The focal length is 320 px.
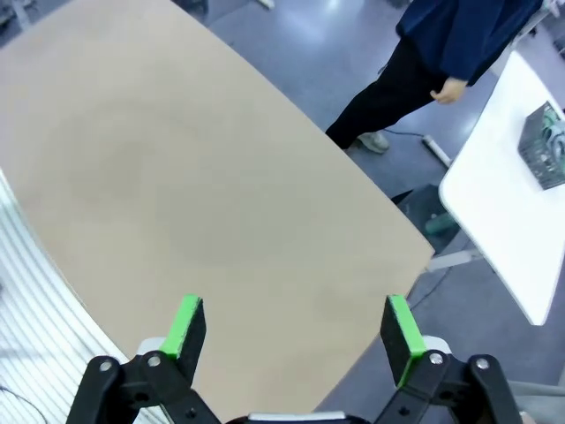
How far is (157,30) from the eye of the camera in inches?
26.12

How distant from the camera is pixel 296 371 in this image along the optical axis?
542mm

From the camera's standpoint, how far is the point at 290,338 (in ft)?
1.826

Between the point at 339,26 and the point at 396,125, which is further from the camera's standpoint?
the point at 339,26

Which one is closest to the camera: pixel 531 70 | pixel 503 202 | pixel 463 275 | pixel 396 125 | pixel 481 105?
pixel 503 202

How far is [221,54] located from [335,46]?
1.631m

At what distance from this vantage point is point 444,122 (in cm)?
205.2

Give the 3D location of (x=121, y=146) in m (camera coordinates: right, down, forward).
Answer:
(-0.323, -0.145, 0.570)

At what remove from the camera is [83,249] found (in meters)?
0.504

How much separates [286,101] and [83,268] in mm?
546

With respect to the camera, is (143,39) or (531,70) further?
(531,70)

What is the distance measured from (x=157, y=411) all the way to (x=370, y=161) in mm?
1635

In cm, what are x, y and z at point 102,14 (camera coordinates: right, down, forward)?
(-49.3, -55.7, 64.1)

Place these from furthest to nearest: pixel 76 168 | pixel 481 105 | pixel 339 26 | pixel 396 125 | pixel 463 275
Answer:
pixel 481 105 > pixel 339 26 > pixel 396 125 > pixel 463 275 > pixel 76 168

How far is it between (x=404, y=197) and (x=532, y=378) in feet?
6.611

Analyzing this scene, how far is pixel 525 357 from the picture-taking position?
1.752 metres

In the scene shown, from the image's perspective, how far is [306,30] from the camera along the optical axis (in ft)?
6.497

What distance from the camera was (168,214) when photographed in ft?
1.840

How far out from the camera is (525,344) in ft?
5.817

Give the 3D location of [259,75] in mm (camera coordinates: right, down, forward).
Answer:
(-58, -334, 692)

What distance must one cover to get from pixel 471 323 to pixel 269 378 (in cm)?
171.9

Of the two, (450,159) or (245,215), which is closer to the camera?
(245,215)

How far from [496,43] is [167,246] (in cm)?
104.2
